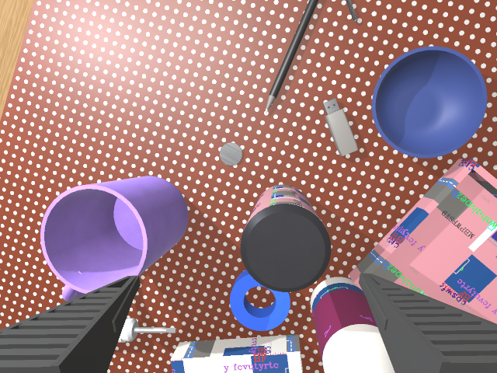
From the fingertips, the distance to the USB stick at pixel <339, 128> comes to 8.5 inches.
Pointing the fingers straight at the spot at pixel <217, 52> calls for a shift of 1.2 inches left and 3.4 inches up.
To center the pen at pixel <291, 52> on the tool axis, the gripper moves 1.6 inches right and 3.3 inches up.
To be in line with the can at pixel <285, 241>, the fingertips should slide 0.8 inches right.
